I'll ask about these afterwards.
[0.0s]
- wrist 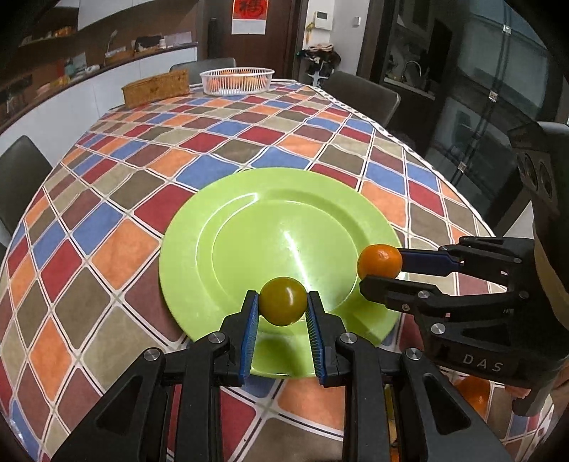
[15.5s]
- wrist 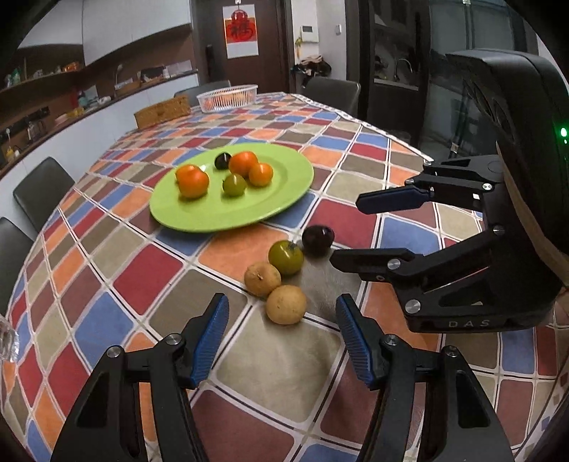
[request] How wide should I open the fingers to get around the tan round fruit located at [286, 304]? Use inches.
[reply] The span of the tan round fruit located at [286, 304] from edge to edge is 1.1 inches.
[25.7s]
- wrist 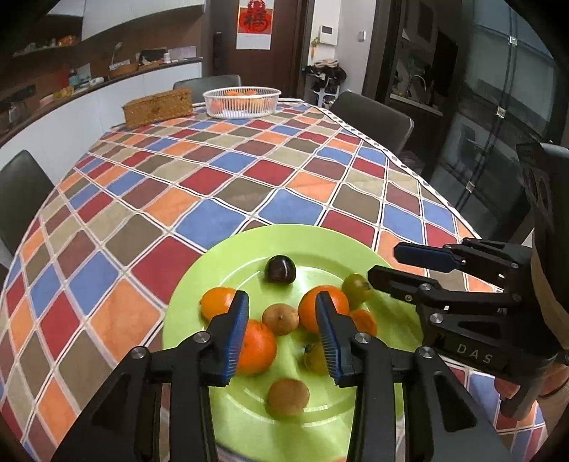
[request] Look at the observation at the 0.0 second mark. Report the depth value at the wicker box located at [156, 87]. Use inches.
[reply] The camera is separated from the wicker box located at [156, 87] by 20.8 inches.
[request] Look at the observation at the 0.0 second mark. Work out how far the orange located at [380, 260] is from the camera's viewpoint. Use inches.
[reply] The photo places the orange located at [380, 260] at a depth of 5.3 inches.
